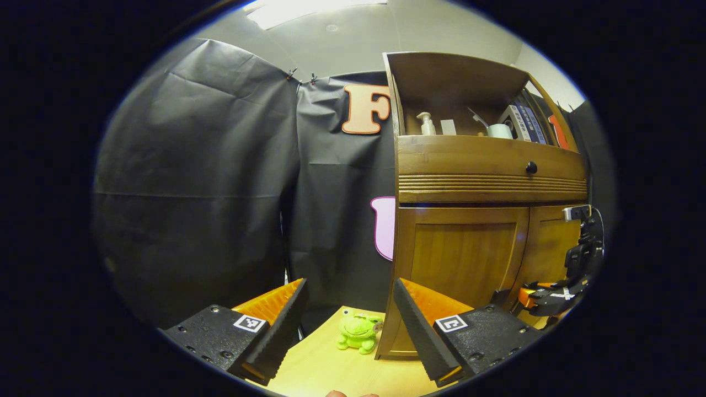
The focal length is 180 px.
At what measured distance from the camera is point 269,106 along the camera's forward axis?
0.530 meters

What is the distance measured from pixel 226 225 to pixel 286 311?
1.243 feet

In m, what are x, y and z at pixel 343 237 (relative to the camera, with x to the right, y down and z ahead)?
(-0.035, 0.160, 0.656)

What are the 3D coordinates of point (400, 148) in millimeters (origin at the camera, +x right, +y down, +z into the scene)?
(88, -109, 303)

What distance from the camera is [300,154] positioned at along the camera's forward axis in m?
0.637

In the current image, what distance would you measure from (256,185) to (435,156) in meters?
0.451

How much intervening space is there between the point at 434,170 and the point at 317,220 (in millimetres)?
463

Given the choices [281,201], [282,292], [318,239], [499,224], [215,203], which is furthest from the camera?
[318,239]

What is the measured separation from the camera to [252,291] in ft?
1.391

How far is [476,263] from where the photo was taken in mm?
247

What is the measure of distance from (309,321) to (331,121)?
104.1 centimetres

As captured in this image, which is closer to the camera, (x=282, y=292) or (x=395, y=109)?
(x=282, y=292)

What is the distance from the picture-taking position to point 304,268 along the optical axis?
23.78 inches

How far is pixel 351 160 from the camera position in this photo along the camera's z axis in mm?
654

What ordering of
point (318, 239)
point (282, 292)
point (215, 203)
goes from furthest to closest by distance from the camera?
point (318, 239) > point (215, 203) > point (282, 292)

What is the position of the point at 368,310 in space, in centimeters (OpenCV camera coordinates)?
(7.2, 57.1, 66.6)

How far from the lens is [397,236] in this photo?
30.0 centimetres

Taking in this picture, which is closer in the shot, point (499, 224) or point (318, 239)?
point (499, 224)

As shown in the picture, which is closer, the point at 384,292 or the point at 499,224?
the point at 499,224

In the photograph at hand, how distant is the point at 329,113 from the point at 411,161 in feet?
1.925

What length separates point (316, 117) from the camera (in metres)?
0.686

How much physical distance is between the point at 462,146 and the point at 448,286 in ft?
0.976

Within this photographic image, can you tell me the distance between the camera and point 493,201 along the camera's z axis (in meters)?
0.235
